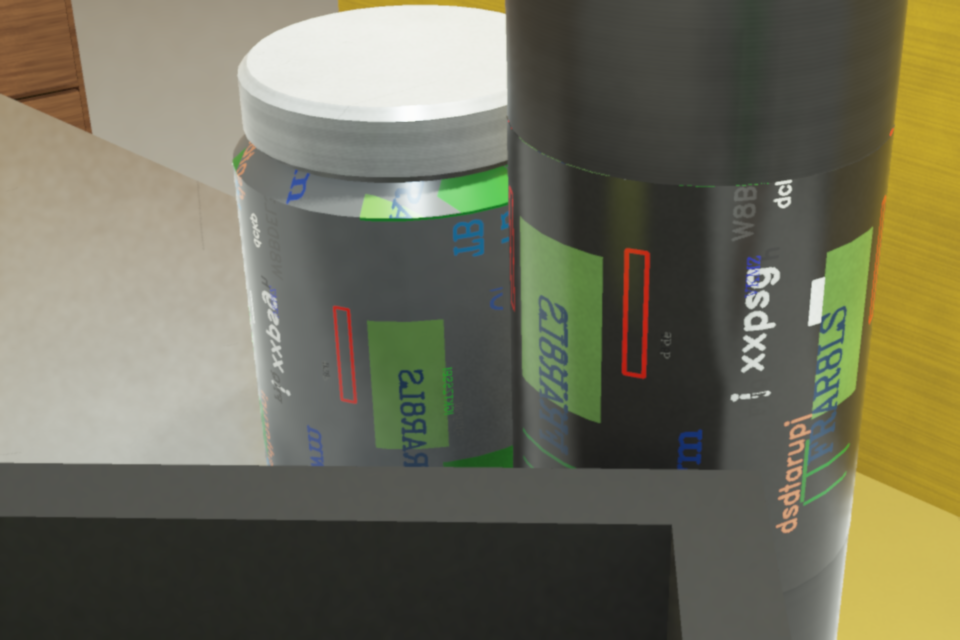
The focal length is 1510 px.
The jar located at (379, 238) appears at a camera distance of 282 mm.
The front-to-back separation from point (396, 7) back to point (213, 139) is 2544 mm.
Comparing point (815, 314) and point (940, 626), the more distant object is point (940, 626).
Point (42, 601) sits 222 mm from the camera.
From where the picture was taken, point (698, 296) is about 220 mm away.
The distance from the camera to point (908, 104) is 610 mm.
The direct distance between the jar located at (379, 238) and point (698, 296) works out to 81 mm.
